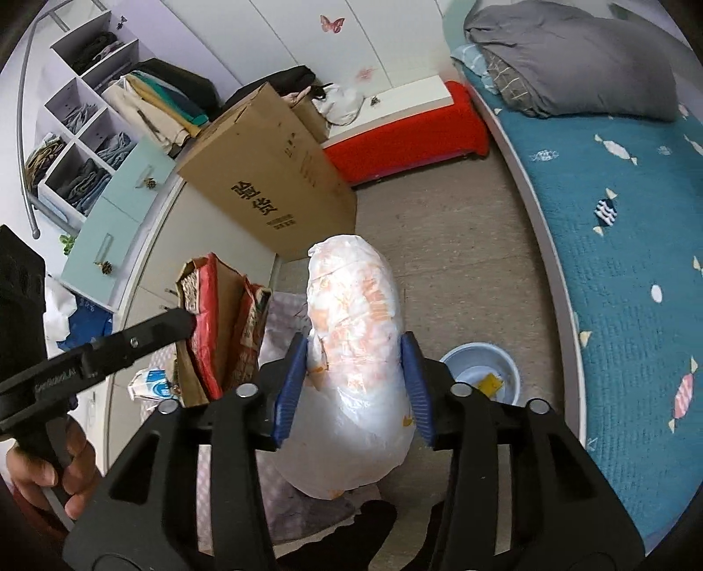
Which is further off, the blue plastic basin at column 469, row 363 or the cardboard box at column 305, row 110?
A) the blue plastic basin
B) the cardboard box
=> B
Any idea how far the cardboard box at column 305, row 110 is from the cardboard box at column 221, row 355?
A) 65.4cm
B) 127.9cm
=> B
